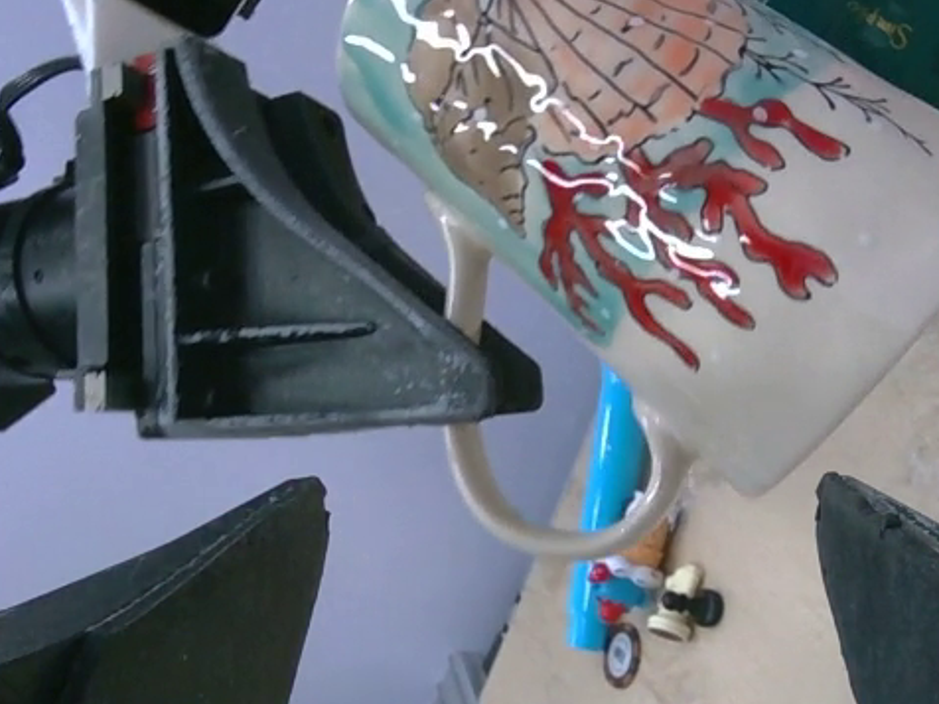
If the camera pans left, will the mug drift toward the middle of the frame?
no

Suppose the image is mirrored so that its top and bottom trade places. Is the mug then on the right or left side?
right

